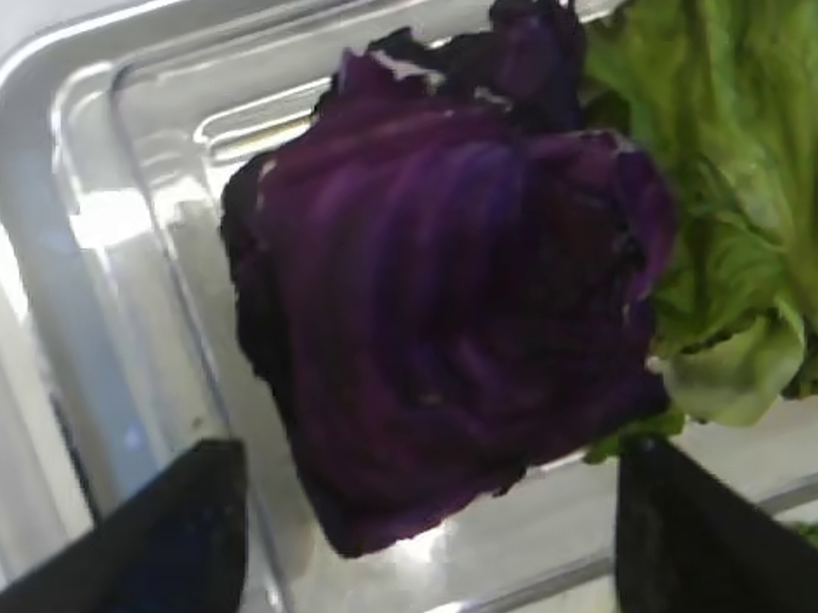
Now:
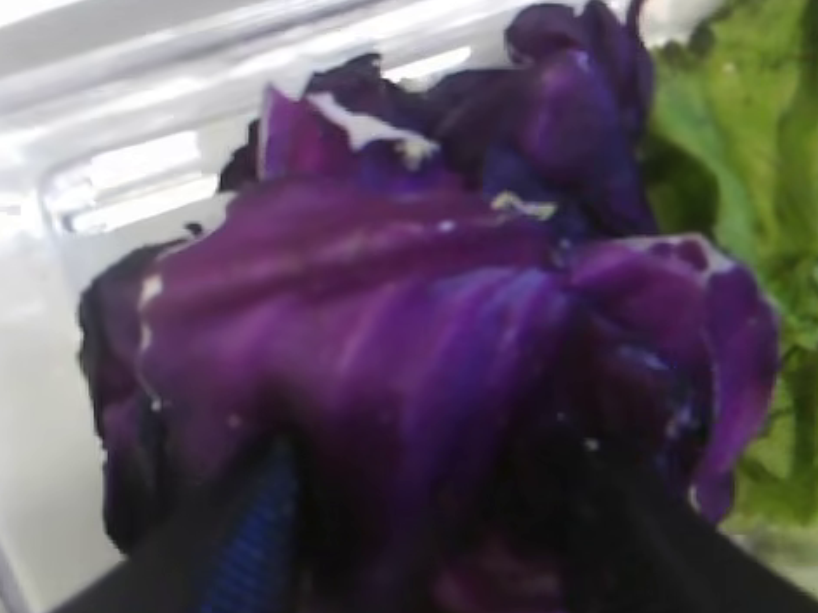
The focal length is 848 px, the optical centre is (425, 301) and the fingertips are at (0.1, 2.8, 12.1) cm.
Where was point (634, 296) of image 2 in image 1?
[572, 167]
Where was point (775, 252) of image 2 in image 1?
[677, 160]
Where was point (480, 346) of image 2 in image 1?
[472, 190]
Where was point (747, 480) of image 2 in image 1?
[664, 317]
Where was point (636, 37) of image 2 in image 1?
[573, 15]
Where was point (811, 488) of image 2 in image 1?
[704, 313]
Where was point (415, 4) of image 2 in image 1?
out of view
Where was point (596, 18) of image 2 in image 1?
[547, 3]
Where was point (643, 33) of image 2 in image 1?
[578, 13]
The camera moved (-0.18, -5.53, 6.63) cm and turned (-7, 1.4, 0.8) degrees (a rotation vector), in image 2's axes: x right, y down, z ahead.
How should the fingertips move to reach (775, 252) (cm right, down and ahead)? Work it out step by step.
Match in image 1: (677, 160)
Lens distortion: small
Without the rotation = (677, 160) rotated by (7, -1.4, -0.8) degrees = (659, 49)
Shift in y = 49 − 252 = -203 px
Pixels from centre = 49 − 301 = -252 px
Depth = (focal length × move down − pixels from centre × move ahead) / shift = (848 × (-5.53) − (-252) × 6.63) / (-203) = (-4689.44 − (-1670.76)) / (-203) = -3018.68 / (-203) = 14.9 cm
Right of the camera = (x − centre x) × depth / focal length = (775 − 425) × 14.9 / 848 = 6.1 cm
Down from the camera = (y − centre y) × depth / focal length = (252 − 301) × 14.9 / 848 = -0.9 cm
Offset = (right, down, depth) − fingertips = (6.1, -0.9, 14.9) − (0.1, 2.8, 12.1) = (6.0, -3.7, 2.8) cm
Between the fingers? no
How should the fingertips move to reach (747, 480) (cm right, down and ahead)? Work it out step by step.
Match in image 1: (664, 317)
Lens distortion: small
Without the rotation = (664, 317) rotated by (7, -1.4, -0.8) degrees = (642, 210)
Shift in y = 210 − 480 = -270 px
Pixels from centre = 210 − 301 = -91 px
Depth = (focal length × move down − pixels from centre × move ahead) / shift = (848 × (-5.53) − (-91) × 6.63) / (-270) = (-4689.44 − (-603.33)) / (-270) = -4086.11 / (-270) = 15.1 cm
Right of the camera = (x − centre x) × depth / focal length = (747 − 425) × 15.1 / 848 = 5.7 cm
Down from the camera = (y − centre y) × depth / focal length = (480 − 301) × 15.1 / 848 = 3.2 cm
Offset = (right, down, depth) − fingertips = (5.7, 3.2, 15.1) − (0.1, 2.8, 12.1) = (5.6, 0.4, 3.0) cm
Between the fingers? no
